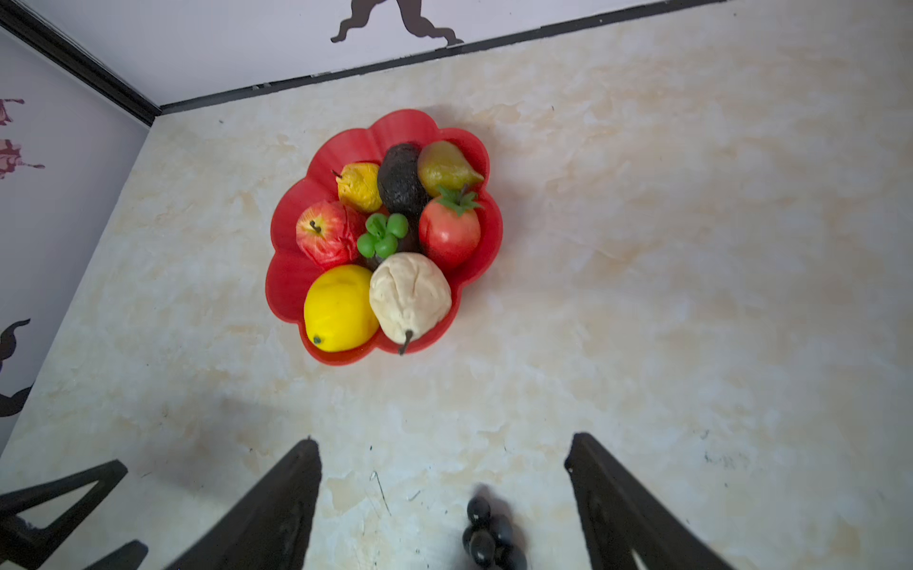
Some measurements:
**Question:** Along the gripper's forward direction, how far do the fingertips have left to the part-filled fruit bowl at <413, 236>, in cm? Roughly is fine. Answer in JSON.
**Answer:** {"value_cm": 23}

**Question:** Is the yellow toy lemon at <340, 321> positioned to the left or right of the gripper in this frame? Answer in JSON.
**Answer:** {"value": "left"}

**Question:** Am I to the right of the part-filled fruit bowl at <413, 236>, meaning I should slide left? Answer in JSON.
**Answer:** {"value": true}

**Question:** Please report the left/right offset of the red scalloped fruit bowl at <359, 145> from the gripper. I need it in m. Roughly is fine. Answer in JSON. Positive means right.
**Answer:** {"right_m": -0.10}

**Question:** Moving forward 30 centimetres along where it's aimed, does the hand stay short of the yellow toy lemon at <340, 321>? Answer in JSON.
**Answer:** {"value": false}

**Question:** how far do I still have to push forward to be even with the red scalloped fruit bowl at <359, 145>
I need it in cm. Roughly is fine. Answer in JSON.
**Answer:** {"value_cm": 32}

